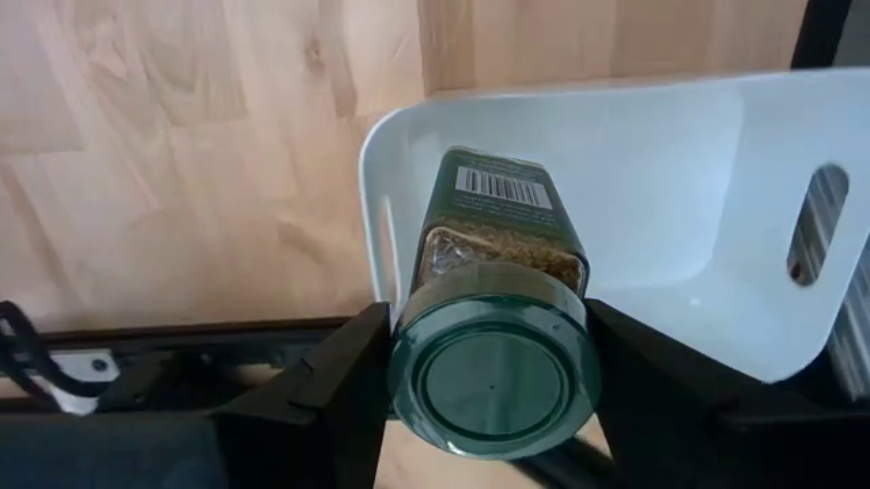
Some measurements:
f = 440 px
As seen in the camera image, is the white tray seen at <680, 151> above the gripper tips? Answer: Yes
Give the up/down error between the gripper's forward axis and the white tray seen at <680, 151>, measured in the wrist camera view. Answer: Up: 24 millimeters
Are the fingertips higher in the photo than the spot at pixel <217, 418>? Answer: Yes
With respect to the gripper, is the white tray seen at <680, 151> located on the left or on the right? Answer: Right
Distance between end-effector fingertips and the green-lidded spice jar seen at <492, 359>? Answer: 25 millimeters
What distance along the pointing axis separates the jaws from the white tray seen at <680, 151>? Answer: 144 millimeters
